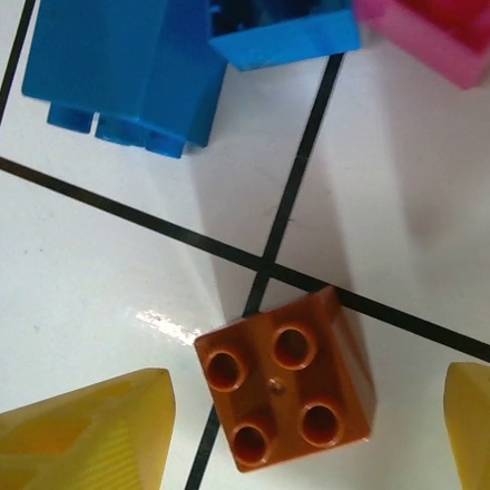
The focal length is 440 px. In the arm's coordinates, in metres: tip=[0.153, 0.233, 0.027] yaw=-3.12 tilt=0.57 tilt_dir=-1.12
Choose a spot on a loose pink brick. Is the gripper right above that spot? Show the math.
Loose pink brick: at (448, 6)
Going straight down, the gripper lands at: (306, 389)
Error right in the picture ≈ 0.031 m
Error up in the picture ≈ 0.077 m
Picture right, in the arm's axes = (cos(yaw), sin(yaw)) = (cos(-3.12), sin(-3.12)) = (-1.000, -0.022)
Picture up, in the arm's axes = (-sin(yaw), cos(yaw)) = (0.022, -1.000)
Move = error right × picture right + error up × picture up = 0.031 × (-1.000, -0.022) + 0.077 × (0.022, -1.000) = (-0.029, -0.078) m
Target = tip + move = (0.153, 0.233) + (-0.029, -0.078) = (0.124, 0.155) m
Length of the move = √((-0.029)² + (-0.078)²) = 0.083 m
Lined up (within 0.02 m)? 0.083 ≥ 0.02, so no
